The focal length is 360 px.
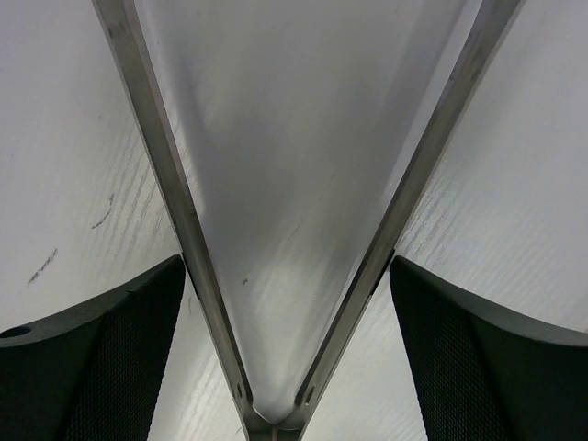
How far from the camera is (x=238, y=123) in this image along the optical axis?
0.428 ft

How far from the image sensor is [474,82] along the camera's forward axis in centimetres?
12.4

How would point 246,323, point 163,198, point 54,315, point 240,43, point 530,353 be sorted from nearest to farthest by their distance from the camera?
point 530,353, point 54,315, point 240,43, point 163,198, point 246,323

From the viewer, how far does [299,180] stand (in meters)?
0.14

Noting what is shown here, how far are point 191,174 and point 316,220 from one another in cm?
5.2

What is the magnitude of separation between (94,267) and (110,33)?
93 millimetres

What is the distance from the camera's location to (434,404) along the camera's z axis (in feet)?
0.34

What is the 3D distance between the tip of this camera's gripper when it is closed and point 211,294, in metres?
0.04

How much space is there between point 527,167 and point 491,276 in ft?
0.15

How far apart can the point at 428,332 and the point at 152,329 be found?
3.37 inches

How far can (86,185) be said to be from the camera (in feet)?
0.46

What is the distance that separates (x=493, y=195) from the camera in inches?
5.50

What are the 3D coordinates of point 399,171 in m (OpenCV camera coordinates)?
(0.039, -0.019, 0.136)

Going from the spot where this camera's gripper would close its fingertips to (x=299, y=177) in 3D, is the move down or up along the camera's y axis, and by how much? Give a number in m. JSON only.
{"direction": "up", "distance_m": 0.035}

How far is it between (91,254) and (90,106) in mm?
62

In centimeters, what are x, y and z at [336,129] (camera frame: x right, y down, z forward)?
(1.5, -3.4, 13.1)

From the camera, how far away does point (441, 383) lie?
0.331 ft

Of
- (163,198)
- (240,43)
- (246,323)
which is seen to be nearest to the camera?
(240,43)

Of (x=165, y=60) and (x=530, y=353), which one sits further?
(x=165, y=60)

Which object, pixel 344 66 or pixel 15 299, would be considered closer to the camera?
pixel 344 66

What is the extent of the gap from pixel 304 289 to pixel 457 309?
7.5 centimetres

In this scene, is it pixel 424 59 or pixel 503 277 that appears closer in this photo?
pixel 424 59

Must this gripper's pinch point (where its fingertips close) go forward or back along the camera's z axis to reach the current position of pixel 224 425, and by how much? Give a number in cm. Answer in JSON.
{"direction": "forward", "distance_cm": 4.0}

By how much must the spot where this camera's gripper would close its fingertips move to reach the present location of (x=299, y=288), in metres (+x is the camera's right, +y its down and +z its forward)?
(0.006, 0.010, 0.007)

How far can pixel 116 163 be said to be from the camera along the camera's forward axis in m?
0.14

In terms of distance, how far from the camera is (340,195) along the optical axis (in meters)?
0.14

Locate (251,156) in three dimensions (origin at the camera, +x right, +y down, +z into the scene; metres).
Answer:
(-0.016, -0.025, 0.135)
